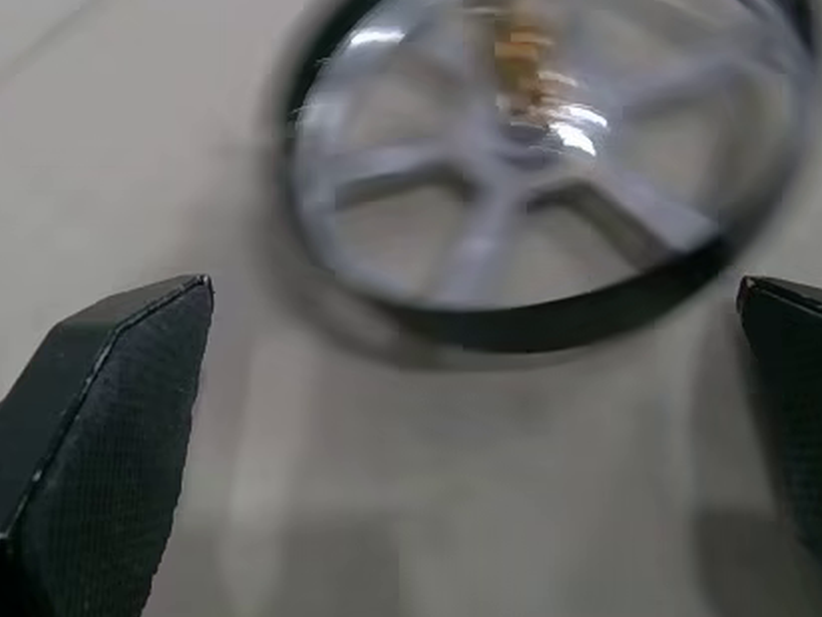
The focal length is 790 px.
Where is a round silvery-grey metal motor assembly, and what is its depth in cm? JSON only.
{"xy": [547, 114], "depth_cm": 12.8}
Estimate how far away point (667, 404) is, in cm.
10.4
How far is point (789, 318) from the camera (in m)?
0.09
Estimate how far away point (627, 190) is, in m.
0.12
